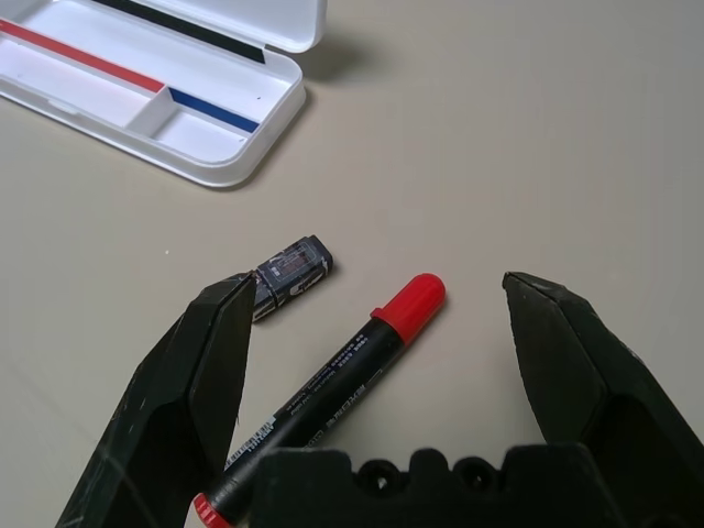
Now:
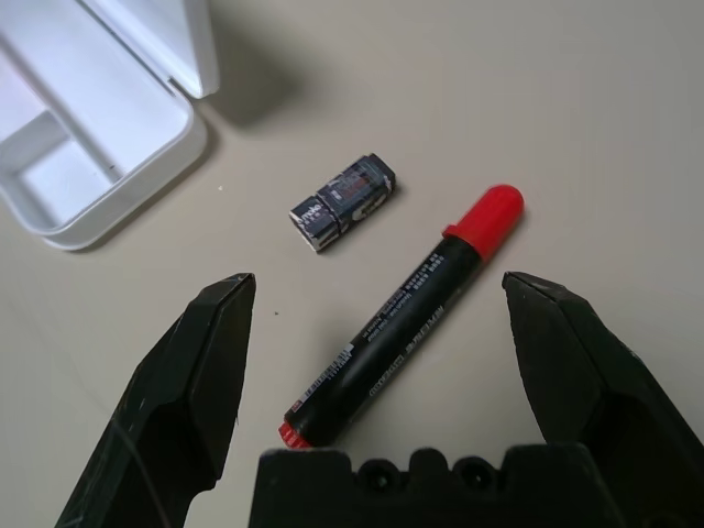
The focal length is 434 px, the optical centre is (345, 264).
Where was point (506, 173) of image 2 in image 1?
[432, 263]
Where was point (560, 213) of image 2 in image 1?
[477, 304]
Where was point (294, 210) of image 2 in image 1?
hidden
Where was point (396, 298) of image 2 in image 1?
[321, 374]
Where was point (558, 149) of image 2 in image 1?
[479, 245]
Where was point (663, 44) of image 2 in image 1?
[569, 164]
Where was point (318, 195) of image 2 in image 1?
[258, 270]
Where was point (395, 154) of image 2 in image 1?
[335, 236]
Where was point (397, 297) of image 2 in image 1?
[322, 373]
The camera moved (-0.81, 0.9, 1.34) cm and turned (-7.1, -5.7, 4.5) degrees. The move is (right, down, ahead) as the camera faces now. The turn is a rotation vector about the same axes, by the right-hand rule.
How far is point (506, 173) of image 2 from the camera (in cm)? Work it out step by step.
In image 1: (432, 263)
Lens distortion: small
Without the rotation = (432, 263) rotated by (7.1, 5.7, -4.5) degrees = (476, 199)
Shift in x = 476 - 506 = -30 px
Pixels from centre = 476 - 345 = 131 px
Depth = (focal length * move right - pixels from centre * move ahead) / shift = (434 * (-0.81) - 131 * 1.34) / (-30) = (-351.54 - 175.54) / (-30) = -527.08 / (-30) = 17.6 cm
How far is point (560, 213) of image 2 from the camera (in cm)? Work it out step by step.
In image 1: (477, 304)
Lens distortion: small
Without the rotation = (477, 304) rotated by (7.1, 5.7, -4.5) degrees = (526, 238)
Shift in x = 526 - 560 = -34 px
Pixels from centre = 526 - 345 = 181 px
Depth = (focal length * move right - pixels from centre * move ahead) / shift = (434 * (-0.81) - 181 * 1.34) / (-34) = (-351.54 - 242.54) / (-34) = -594.08 / (-34) = 17.5 cm
